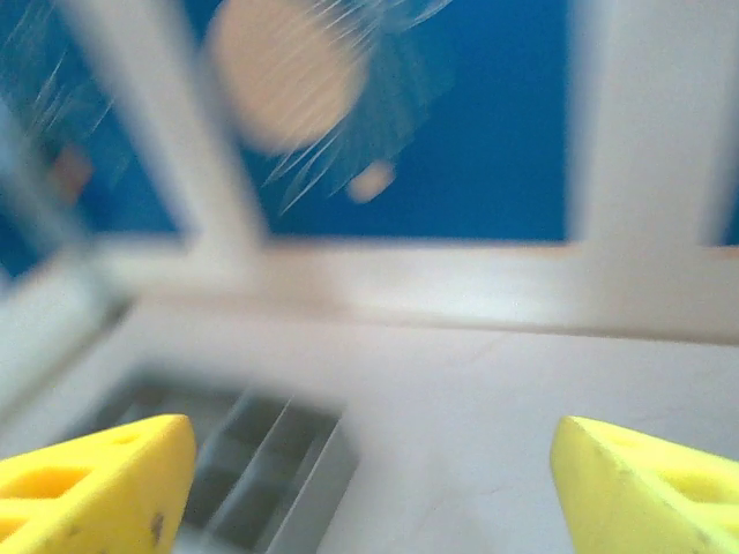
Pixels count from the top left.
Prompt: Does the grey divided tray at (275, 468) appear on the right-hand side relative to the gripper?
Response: no

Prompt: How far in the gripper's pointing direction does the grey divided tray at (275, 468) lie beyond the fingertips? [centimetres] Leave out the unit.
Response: 22.4

